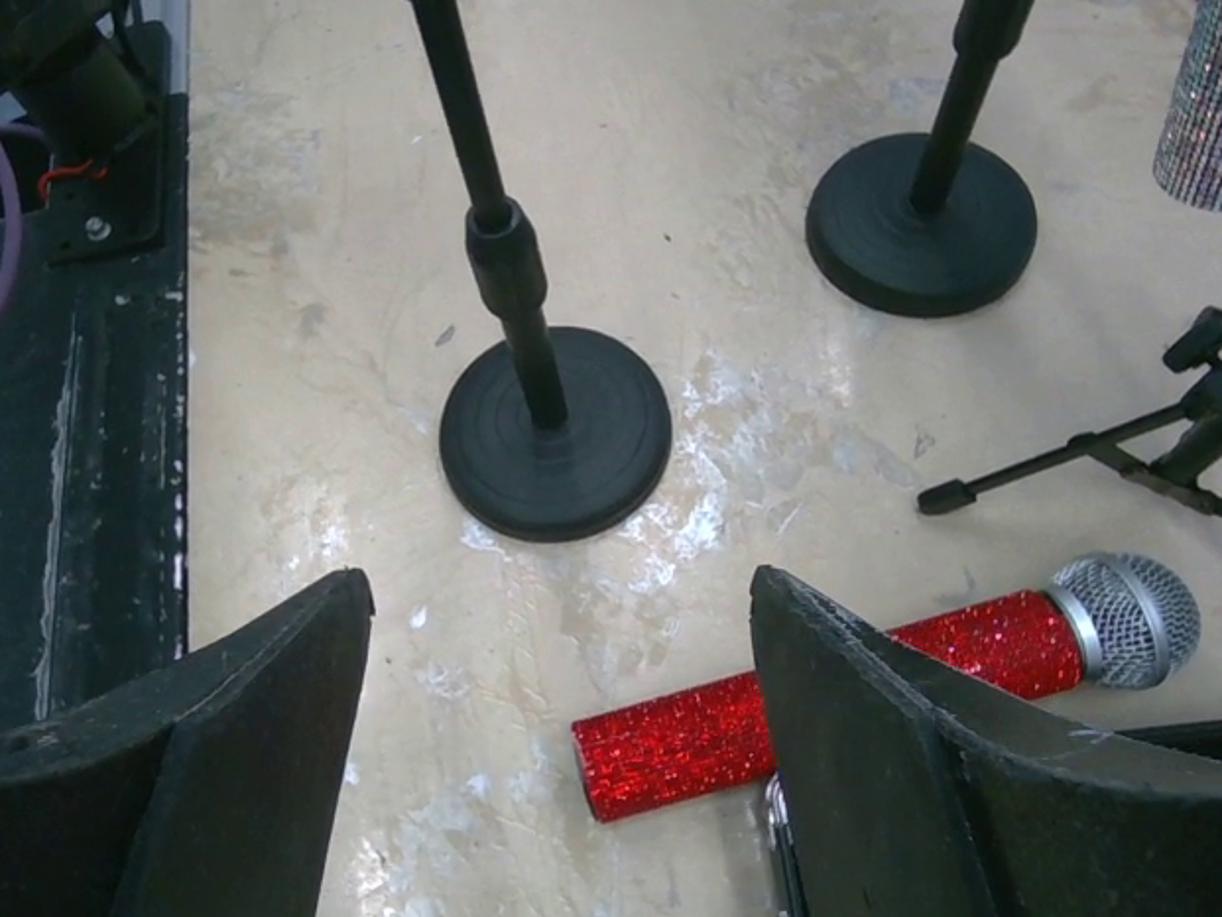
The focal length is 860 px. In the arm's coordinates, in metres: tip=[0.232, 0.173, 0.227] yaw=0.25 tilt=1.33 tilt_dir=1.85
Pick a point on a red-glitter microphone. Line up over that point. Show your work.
Red-glitter microphone: at (1106, 630)
Spot straight below the gripper: (618, 806)
Offset right in the picture ≈ 0.174 m
Offset up in the picture ≈ 0.052 m
Picture right, in the arm's axes = (cos(yaw), sin(yaw)) = (cos(0.25), sin(0.25)) = (0.969, 0.247)
Picture up, in the arm's axes = (-sin(yaw), cos(yaw)) = (-0.247, 0.969)
Move = offset right × picture right + offset up × picture up = 0.174 × (0.969, 0.247) + 0.052 × (-0.247, 0.969) = (0.156, 0.093) m
Goal = tip + move = (0.232, 0.173) + (0.156, 0.093) = (0.388, 0.266) m
Length of the move = √(0.156² + 0.093²) = 0.182 m
Lined up before the move (within 0.02 m)? 0.182 ≥ 0.02, so no
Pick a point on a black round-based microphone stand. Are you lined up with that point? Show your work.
Black round-based microphone stand: at (555, 433)
Spot straight below the gripper: (618, 806)
Offset right in the picture ≈ -0.024 m
Offset up in the picture ≈ 0.162 m
Picture right, in the arm's axes = (cos(yaw), sin(yaw)) = (cos(0.25), sin(0.25)) = (0.969, 0.247)
Picture up, in the arm's axes = (-sin(yaw), cos(yaw)) = (-0.247, 0.969)
Move = offset right × picture right + offset up × picture up = -0.024 × (0.969, 0.247) + 0.162 × (-0.247, 0.969) = (-0.063, 0.151) m
Goal = tip + move = (0.232, 0.173) + (-0.063, 0.151) = (0.169, 0.324) m
Length of the move = √((-0.063)² + 0.151²) = 0.164 m
Lined up (within 0.02 m)? 0.164 ≥ 0.02, so no
